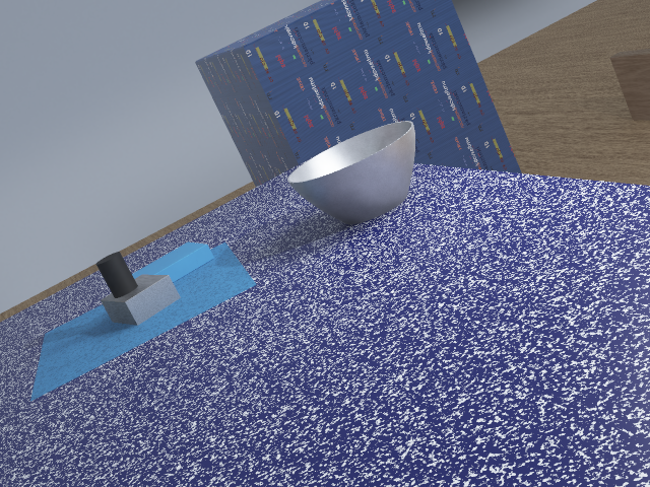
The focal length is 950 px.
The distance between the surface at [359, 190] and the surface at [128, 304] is 28.0 centimeters.
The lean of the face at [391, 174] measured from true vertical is 27°.
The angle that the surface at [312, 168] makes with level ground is 74°.
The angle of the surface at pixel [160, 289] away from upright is 0°.
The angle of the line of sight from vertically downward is 75°.
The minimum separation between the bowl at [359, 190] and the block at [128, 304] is 17.0 centimeters.
